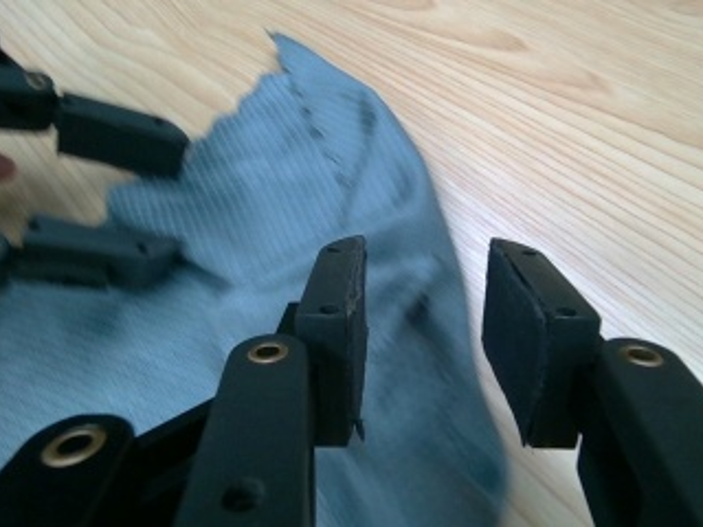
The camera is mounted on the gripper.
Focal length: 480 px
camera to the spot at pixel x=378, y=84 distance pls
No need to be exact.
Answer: 0.19 m
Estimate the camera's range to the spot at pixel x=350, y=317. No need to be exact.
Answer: 0.08 m
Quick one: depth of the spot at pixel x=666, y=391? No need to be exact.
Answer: 0.06 m
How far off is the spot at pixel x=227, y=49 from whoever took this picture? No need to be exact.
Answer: 0.22 m
